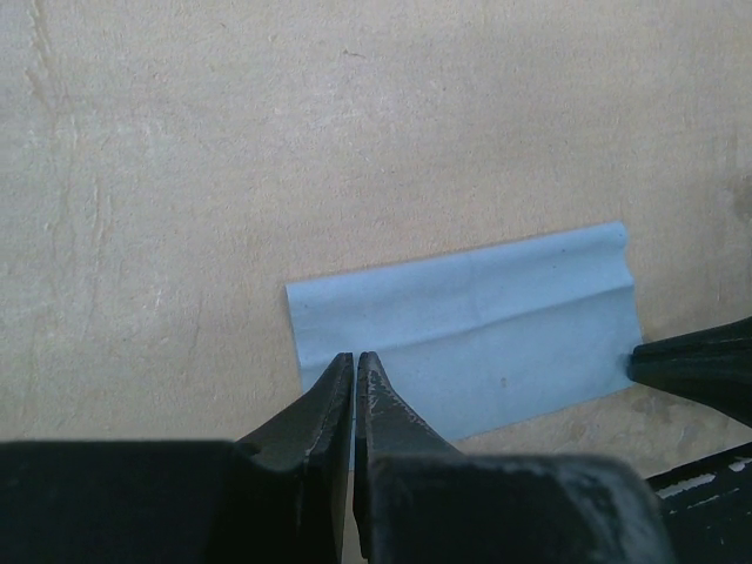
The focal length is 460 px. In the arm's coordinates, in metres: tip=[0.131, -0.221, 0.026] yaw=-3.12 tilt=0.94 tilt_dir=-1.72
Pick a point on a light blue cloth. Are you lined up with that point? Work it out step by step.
Light blue cloth: pixel (491, 337)
Going straight down, the gripper lands at: (349, 360)
Error right in the picture ≈ 0.054 m
Error up in the picture ≈ 0.008 m
Picture right, in the arm's axes = (cos(yaw), sin(yaw)) = (cos(-3.12), sin(-3.12)) = (-1.000, -0.022)
Picture up, in the arm's axes = (-sin(yaw), cos(yaw)) = (0.022, -1.000)
Move = error right · picture right + error up · picture up = 0.054 · (-1.000, -0.022) + 0.008 · (0.022, -1.000) = (-0.054, -0.009) m
Goal = tip + move = (0.131, -0.221) + (-0.054, -0.009) = (0.077, -0.230) m
Length of the move = √((-0.054)² + (-0.009)²) = 0.055 m
Lined up (within 0.02 m)? 0.055 ≥ 0.02, so no
